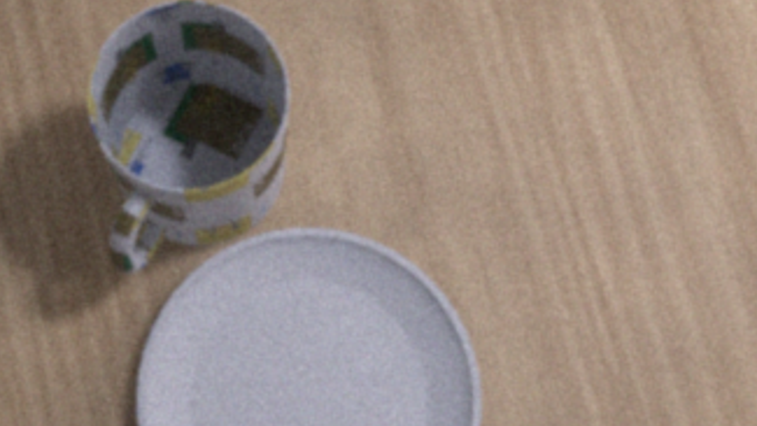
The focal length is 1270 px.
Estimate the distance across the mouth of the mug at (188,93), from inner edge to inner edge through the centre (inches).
3.1 in.
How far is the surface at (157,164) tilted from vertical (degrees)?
90 deg.
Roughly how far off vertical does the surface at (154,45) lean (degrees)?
0 deg.
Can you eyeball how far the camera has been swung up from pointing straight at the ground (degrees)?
14 deg.
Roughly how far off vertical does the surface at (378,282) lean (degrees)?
69 deg.
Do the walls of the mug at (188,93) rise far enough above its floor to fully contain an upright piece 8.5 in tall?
Nope.
